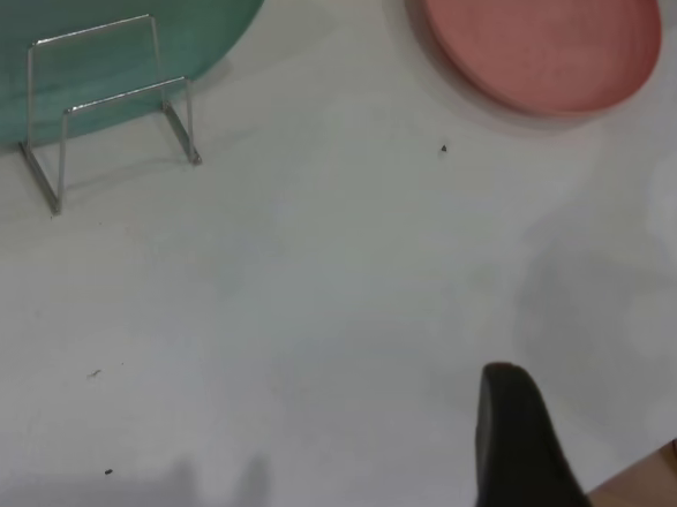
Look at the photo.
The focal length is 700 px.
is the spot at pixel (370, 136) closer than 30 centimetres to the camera no
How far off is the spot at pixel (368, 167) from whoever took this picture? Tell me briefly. Approximately 46.3 centimetres.
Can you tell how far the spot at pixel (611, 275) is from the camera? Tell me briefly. That's 49.3 centimetres.
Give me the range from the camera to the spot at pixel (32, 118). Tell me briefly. Roughly 39.1 centimetres.
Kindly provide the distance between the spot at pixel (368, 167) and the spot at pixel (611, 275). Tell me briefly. I'd say 18.8 centimetres.
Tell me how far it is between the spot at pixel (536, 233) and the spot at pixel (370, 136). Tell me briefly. It's about 13.3 centimetres.
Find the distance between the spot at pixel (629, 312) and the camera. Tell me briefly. 48.8 centimetres.
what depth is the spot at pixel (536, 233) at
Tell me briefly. The camera is 48.6 centimetres from the spot at pixel (536, 233).
